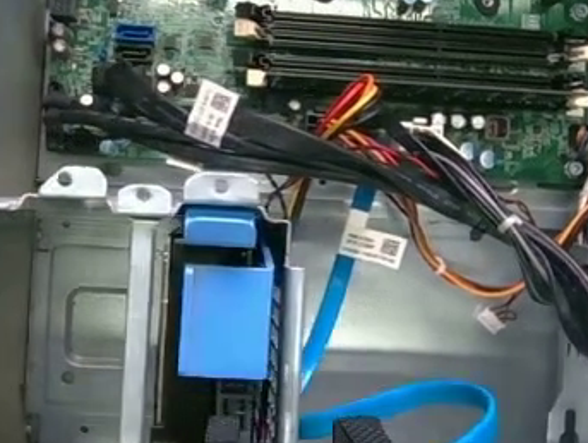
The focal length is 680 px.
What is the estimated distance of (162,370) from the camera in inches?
6.50

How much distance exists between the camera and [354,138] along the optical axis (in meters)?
0.26

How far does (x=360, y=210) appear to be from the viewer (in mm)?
261

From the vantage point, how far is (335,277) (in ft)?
0.88

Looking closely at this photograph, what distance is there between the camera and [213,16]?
0.29 meters

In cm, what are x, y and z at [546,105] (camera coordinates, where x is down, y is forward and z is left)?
(-5.2, 30.9, -11.2)

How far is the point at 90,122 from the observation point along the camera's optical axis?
0.25 metres

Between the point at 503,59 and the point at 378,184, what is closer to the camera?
the point at 378,184

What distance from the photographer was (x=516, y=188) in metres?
0.32

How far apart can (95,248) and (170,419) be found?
0.16m

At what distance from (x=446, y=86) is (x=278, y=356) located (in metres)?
0.16

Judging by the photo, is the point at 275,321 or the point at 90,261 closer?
the point at 275,321

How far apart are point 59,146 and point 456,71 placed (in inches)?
6.91

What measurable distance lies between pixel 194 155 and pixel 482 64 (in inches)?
5.61

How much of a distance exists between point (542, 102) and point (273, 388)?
0.652 feet

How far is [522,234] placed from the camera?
0.24 m

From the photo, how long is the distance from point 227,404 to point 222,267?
34 mm

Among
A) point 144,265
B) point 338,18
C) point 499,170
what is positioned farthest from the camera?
point 499,170

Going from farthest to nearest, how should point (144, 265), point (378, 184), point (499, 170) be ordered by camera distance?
point (499, 170) > point (378, 184) > point (144, 265)

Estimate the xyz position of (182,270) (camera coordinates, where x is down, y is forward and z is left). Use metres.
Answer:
(0.012, 0.163, 0.027)

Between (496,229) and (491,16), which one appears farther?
(491,16)

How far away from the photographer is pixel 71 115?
25.4 centimetres

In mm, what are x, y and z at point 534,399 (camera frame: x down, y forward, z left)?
(84, 336, -114)
